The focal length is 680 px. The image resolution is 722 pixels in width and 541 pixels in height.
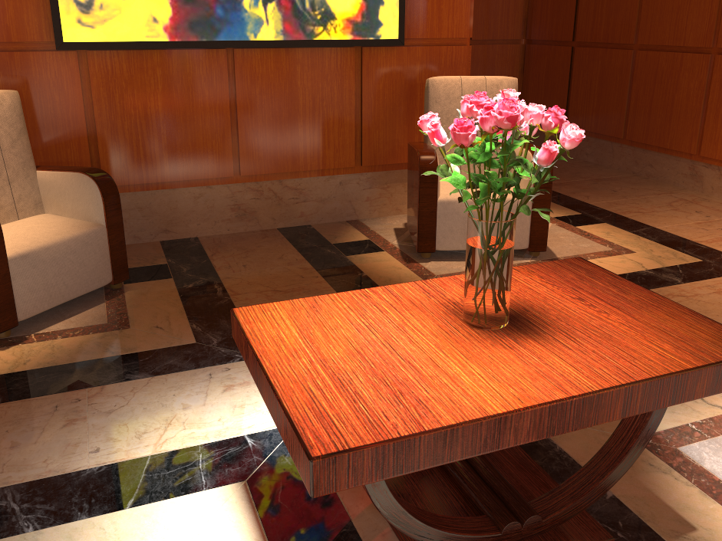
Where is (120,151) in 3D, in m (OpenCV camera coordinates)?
(-1.37, -0.68, 3.84)

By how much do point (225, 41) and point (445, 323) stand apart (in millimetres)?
2662

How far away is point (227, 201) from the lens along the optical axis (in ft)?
13.8

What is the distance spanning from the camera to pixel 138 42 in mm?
3624

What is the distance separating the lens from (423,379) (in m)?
1.50

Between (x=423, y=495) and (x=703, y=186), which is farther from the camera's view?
(x=703, y=186)

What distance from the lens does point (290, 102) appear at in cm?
411

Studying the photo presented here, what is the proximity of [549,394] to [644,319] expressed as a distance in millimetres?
507

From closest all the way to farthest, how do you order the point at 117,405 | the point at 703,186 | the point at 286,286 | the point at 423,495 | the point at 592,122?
the point at 423,495 < the point at 117,405 < the point at 286,286 < the point at 703,186 < the point at 592,122

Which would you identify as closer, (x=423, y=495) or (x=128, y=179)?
(x=423, y=495)

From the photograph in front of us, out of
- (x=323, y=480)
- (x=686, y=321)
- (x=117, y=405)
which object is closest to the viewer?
(x=323, y=480)

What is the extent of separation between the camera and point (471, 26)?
174 inches

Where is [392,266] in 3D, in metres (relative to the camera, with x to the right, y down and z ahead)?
(0.17, -0.02, 3.72)

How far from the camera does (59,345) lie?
9.28 feet

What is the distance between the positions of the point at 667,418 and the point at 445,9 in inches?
116

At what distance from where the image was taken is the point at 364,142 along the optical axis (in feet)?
14.3

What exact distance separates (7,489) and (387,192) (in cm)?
309

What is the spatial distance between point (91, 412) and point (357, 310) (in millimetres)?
1113

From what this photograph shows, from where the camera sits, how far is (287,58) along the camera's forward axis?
13.2 feet

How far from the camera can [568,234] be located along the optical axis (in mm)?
4272

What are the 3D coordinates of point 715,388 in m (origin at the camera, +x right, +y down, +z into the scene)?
(0.82, 0.27, 1.59)

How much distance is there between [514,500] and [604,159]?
5.11 meters

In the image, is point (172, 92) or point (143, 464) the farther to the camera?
point (172, 92)
